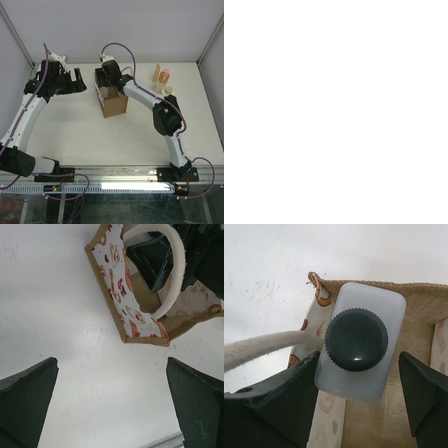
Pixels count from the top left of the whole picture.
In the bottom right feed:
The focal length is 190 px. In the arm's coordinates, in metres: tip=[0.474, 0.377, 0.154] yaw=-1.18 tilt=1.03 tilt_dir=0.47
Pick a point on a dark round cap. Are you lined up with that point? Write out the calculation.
Dark round cap: at (356, 339)
Spot straight below the gripper: (360, 355)
Offset right in the picture ≈ 0.005 m, ignoring height (the point only appears left of the landing spot because of the viewpoint)
Offset up in the picture ≈ 0.007 m
Picture right, in the arm's axes = (cos(yaw), sin(yaw)) = (cos(-1.18), sin(-1.18)) = (0.381, -0.925)
Picture up, in the arm's axes = (-sin(yaw), cos(yaw)) = (0.925, 0.381)
Move = offset right × picture right + offset up × picture up = 0.005 × (0.381, -0.925) + 0.007 × (0.925, 0.381) = (0.008, -0.002) m
Target = tip + move = (0.474, 0.377) + (0.008, -0.002) = (0.482, 0.375) m
Distance to move = √(0.008² + (-0.002)²) = 0.008 m
Lined up (within 0.02 m)? 0.008 < 0.02, so yes
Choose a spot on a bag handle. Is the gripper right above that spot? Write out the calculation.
Bag handle: at (250, 351)
Spot straight below the gripper: (360, 355)
Offset right in the picture ≈ -0.040 m
Offset up in the picture ≈ -0.001 m
Picture right, in the arm's axes = (cos(yaw), sin(yaw)) = (cos(-1.18), sin(-1.18)) = (0.381, -0.925)
Picture up, in the arm's axes = (-sin(yaw), cos(yaw)) = (0.925, 0.381)
Move = offset right × picture right + offset up × picture up = -0.040 × (0.381, -0.925) + (-0.001) × (0.925, 0.381) = (-0.016, 0.037) m
Target = tip + move = (0.474, 0.377) + (-0.016, 0.037) = (0.458, 0.414) m
Distance to move = √((-0.016)² + 0.037²) = 0.040 m
Lined up (within 0.02 m)? 0.040 ≥ 0.02, so no
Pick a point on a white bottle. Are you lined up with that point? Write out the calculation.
White bottle: at (393, 312)
Spot straight below the gripper: (360, 355)
Offset right in the picture ≈ 0.026 m
Offset up in the picture ≈ 0.025 m
Picture right, in the arm's axes = (cos(yaw), sin(yaw)) = (cos(-1.18), sin(-1.18)) = (0.381, -0.925)
Picture up, in the arm's axes = (-sin(yaw), cos(yaw)) = (0.925, 0.381)
Move = offset right × picture right + offset up × picture up = 0.026 × (0.381, -0.925) + 0.025 × (0.925, 0.381) = (0.033, -0.015) m
Target = tip + move = (0.474, 0.377) + (0.033, -0.015) = (0.507, 0.362) m
Distance to move = √(0.033² + (-0.015)²) = 0.036 m
Lined up (within 0.02 m)? 0.036 ≥ 0.02, so no
